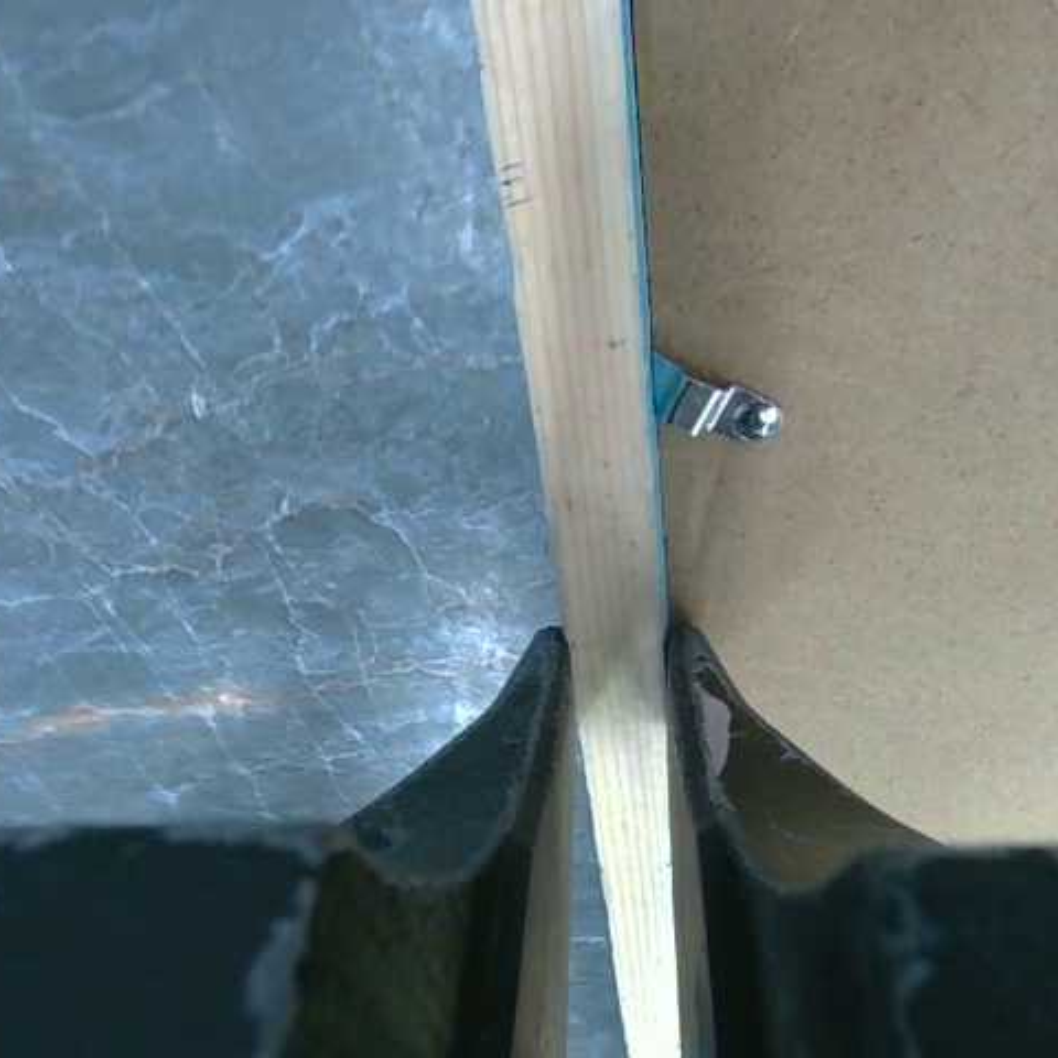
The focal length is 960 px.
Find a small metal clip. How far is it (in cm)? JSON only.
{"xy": [695, 406], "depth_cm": 13.3}
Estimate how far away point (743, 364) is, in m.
0.13
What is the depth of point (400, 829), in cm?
7.4
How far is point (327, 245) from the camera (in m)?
0.12
